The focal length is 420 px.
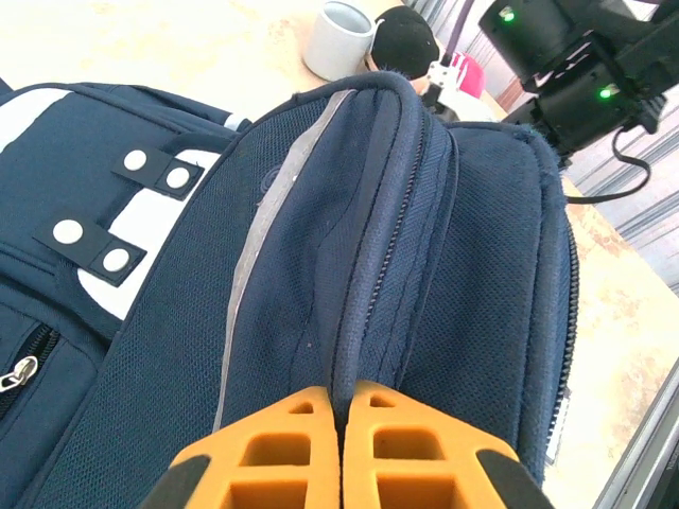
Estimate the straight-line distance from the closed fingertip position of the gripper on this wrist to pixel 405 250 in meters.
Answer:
0.038

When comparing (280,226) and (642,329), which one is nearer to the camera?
(280,226)

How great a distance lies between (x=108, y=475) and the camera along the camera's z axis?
134mm

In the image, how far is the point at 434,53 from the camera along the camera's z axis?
53.0 centimetres

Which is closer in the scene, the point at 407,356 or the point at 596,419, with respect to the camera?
the point at 407,356

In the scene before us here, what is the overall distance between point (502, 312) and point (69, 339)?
0.723 feet

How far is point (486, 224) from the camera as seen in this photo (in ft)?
0.344

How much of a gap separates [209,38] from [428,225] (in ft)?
1.643

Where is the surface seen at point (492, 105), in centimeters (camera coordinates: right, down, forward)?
(25.6, -24.4, 67.6)

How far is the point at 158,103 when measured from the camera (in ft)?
1.038

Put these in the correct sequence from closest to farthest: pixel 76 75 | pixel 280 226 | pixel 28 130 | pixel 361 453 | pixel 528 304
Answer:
pixel 361 453 → pixel 528 304 → pixel 280 226 → pixel 28 130 → pixel 76 75

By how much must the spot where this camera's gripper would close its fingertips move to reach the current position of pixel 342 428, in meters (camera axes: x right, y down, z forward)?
(-0.001, -0.003, -0.019)

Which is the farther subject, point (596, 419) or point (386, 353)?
point (596, 419)

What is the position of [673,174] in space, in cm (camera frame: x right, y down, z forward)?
(48.5, -11.5, 59.3)

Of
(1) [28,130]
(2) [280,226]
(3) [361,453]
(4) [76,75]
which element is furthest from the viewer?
(4) [76,75]

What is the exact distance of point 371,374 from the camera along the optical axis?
0.299ft

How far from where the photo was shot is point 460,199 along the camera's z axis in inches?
4.35

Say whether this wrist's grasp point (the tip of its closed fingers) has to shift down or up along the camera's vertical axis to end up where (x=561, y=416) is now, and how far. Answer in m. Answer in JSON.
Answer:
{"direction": "down", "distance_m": 0.122}

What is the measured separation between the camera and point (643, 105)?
25.9 cm

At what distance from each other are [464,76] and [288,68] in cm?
23.4

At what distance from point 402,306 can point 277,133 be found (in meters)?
0.087

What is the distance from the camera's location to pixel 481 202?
0.108 meters

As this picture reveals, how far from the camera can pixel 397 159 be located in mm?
94

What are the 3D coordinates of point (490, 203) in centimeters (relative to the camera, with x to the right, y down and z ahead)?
(4.0, -1.3, 10.6)

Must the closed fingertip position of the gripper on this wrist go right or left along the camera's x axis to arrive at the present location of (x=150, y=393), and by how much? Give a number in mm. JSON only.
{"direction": "left", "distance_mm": 66}

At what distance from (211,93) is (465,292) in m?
0.430

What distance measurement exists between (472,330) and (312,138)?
0.077 meters
